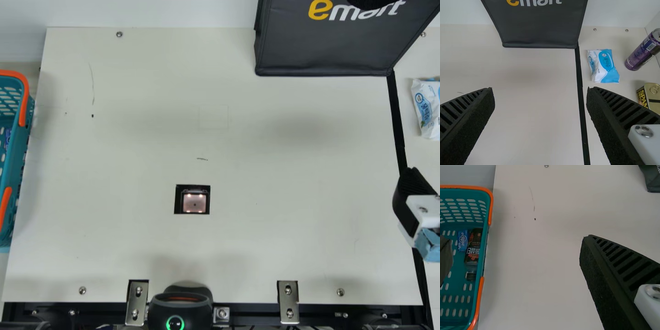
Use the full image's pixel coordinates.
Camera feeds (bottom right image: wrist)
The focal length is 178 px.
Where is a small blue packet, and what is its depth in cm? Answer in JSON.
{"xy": [462, 240], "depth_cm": 58.9}
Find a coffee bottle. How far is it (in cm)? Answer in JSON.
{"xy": [472, 250], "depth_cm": 53.3}
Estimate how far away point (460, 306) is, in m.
0.525
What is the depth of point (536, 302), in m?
0.405
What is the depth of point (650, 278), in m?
0.075
